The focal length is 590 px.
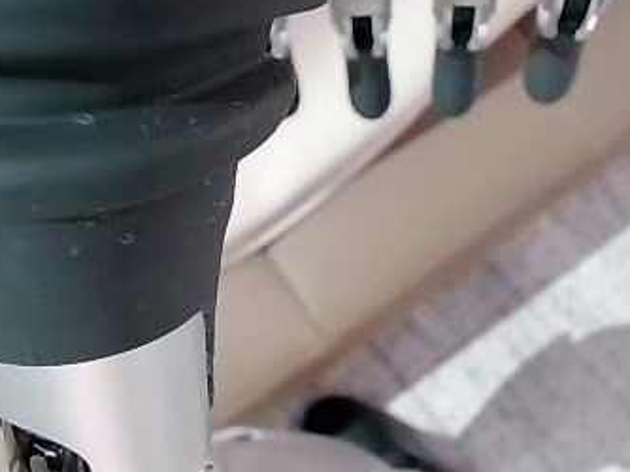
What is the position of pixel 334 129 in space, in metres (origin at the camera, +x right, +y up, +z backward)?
(0.011, 0.057, -0.320)

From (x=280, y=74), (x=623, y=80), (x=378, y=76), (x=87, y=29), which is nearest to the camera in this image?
(x=87, y=29)

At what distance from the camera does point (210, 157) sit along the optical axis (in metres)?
0.061

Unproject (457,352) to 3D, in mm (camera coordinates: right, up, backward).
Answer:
(142, -116, -579)

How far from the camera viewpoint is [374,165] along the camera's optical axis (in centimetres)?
36.5

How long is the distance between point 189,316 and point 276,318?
29.8 cm

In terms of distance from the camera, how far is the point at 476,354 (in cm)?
57.5

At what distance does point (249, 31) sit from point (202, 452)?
0.050m

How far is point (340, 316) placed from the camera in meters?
0.368

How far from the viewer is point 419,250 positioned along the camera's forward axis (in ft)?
1.211

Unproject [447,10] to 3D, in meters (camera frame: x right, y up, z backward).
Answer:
(0.034, 0.058, -0.152)

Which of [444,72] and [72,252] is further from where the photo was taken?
[444,72]

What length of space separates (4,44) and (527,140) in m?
0.363

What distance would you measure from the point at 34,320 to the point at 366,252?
31.3 centimetres

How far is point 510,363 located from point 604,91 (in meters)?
0.292

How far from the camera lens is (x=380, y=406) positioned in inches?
22.63

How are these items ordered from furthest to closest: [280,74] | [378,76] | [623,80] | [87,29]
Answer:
1. [623,80]
2. [378,76]
3. [280,74]
4. [87,29]

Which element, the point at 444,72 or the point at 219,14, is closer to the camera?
the point at 219,14

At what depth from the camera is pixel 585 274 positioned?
1.892 ft

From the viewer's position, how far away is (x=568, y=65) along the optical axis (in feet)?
0.588

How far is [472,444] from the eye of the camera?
0.550 meters

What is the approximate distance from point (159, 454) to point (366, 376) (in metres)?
0.535
